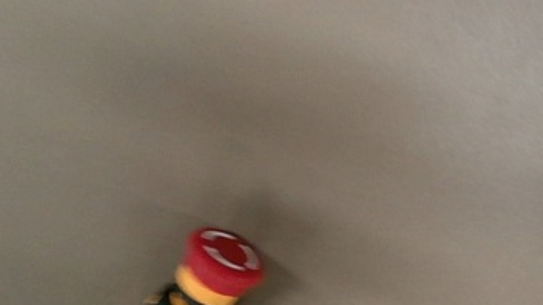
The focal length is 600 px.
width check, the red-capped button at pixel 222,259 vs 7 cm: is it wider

No

